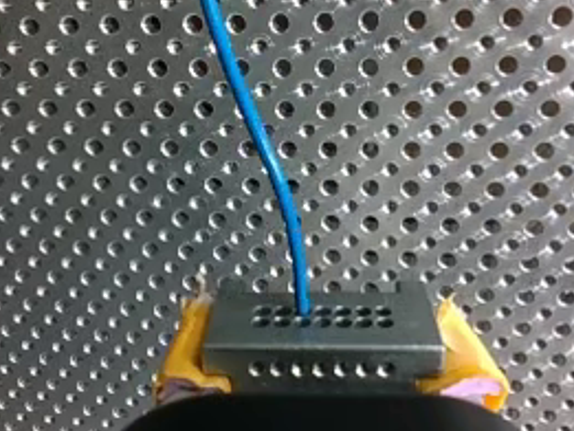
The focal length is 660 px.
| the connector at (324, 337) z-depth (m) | 0.114 |
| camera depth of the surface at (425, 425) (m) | 0.078 |
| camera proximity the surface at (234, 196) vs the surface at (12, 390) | surface at (234, 196) |
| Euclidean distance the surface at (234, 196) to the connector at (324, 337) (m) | 0.233 |
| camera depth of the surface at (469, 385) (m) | 0.112 |
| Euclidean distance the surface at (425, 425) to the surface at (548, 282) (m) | 0.283 |
